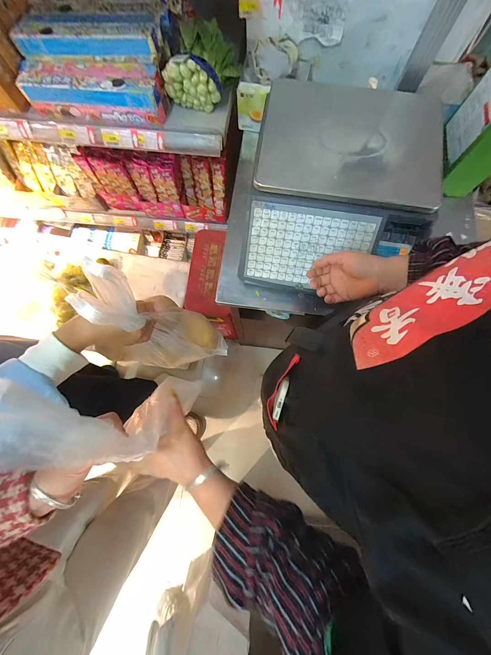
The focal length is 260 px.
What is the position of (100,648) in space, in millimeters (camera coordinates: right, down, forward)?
(-490, 1084, 870)

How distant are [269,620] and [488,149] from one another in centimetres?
82.9

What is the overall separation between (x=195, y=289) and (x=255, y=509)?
2.096ft

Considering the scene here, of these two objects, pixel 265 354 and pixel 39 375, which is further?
pixel 265 354

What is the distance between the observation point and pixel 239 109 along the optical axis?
65.3 centimetres

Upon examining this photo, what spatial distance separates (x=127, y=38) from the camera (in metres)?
0.54

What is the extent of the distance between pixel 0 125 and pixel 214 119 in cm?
54.7

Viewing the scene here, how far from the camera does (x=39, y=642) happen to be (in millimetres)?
362

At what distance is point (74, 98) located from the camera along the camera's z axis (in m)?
0.58

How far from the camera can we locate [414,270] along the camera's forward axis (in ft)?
1.26

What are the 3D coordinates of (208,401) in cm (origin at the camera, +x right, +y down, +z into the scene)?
(-16.7, 33.7, 116.9)

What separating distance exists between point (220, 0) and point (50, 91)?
0.45 meters

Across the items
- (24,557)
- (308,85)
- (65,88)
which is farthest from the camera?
(65,88)

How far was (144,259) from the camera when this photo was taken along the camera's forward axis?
1.08 metres

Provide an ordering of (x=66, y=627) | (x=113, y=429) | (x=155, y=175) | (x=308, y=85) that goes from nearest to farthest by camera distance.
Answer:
(x=113, y=429) < (x=66, y=627) < (x=308, y=85) < (x=155, y=175)

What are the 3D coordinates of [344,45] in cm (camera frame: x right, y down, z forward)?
(23.0, -65.5, 60.0)

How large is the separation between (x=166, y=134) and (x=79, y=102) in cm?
19.8

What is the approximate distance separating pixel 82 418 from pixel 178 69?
0.68 m

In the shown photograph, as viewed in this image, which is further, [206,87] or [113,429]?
[206,87]

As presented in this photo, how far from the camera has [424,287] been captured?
219mm

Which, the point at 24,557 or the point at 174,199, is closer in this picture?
the point at 24,557

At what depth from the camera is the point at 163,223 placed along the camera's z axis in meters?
0.97

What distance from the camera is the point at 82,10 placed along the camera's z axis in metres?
0.57
